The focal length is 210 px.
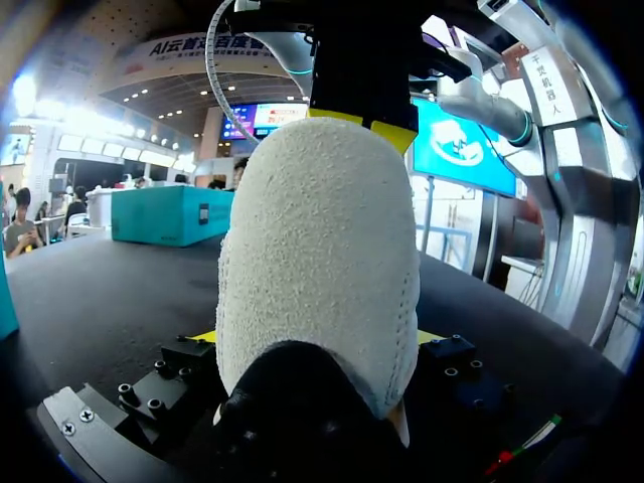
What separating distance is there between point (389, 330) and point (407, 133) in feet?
0.233

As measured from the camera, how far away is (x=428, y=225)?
1.513 meters

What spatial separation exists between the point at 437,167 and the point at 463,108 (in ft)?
3.884

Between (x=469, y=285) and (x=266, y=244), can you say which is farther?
(x=469, y=285)

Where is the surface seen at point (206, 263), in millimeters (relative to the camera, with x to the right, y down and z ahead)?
(-197, 29, 332)

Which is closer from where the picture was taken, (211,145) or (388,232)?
(388,232)

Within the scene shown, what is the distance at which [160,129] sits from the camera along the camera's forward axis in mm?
4637

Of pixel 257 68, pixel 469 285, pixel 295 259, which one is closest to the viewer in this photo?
pixel 295 259

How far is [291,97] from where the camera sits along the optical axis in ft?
17.825

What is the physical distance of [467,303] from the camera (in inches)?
9.50

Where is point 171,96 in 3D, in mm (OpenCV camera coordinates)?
(-4620, -4672, 4110)

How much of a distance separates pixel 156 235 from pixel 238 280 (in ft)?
1.666

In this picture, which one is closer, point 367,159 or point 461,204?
point 367,159

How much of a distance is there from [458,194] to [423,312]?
3807mm

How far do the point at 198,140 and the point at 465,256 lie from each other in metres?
7.714

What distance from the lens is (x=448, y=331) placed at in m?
0.175

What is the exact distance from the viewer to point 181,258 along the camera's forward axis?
336 mm

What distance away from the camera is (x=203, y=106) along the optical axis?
5244 mm

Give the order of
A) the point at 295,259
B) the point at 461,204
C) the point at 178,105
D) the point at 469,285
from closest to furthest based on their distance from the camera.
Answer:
the point at 295,259 < the point at 469,285 < the point at 461,204 < the point at 178,105

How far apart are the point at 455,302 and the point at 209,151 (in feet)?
23.700

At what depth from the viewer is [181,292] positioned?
0.694 feet

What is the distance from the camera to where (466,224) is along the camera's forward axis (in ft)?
9.179

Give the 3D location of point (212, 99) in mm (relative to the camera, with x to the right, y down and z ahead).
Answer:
(-3488, -4784, 5029)
